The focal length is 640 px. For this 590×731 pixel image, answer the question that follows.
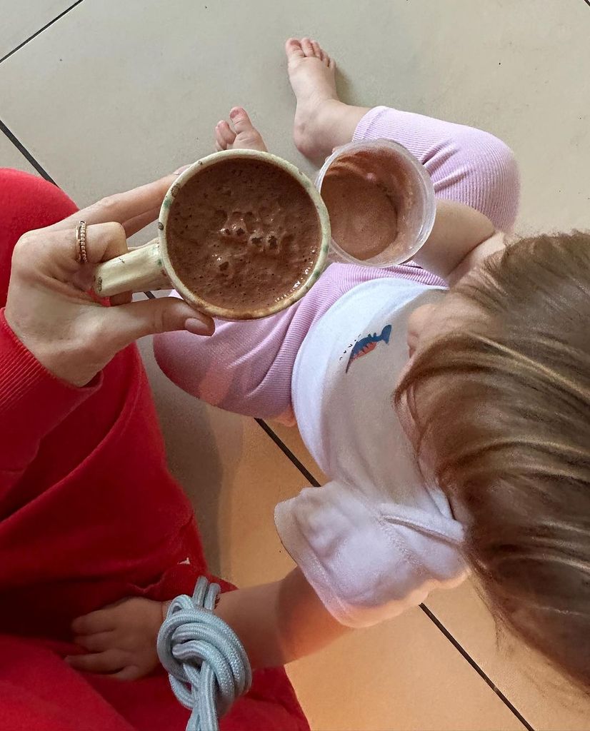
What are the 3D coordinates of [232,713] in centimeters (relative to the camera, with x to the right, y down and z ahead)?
(-6, 34, 63)

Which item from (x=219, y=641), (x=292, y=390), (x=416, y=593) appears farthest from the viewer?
(x=292, y=390)

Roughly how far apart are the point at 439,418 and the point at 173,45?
2.16 ft

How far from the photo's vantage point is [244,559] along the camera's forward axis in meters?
0.85

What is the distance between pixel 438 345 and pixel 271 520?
0.45 meters

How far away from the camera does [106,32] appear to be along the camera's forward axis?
0.85 metres

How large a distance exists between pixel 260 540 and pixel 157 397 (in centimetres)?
23

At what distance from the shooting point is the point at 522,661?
0.72 meters

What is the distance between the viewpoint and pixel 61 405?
19.9 inches

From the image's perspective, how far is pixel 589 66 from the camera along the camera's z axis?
0.90 m

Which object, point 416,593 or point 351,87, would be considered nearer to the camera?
point 416,593

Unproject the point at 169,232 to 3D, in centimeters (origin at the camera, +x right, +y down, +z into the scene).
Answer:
(-8, -8, 40)

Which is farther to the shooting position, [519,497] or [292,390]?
[292,390]

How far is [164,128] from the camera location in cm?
85

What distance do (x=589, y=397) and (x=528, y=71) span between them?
26.3 inches

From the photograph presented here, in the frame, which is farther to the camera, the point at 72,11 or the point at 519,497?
the point at 72,11

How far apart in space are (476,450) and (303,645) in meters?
0.35

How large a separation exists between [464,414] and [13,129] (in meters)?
0.71

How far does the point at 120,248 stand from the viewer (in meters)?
0.44

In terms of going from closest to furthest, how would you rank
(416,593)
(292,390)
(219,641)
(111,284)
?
(111,284) → (219,641) → (416,593) → (292,390)

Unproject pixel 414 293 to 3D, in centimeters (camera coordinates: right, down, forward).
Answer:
(13, -8, 69)

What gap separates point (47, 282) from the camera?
0.45 m

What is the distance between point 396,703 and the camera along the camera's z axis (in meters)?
0.83
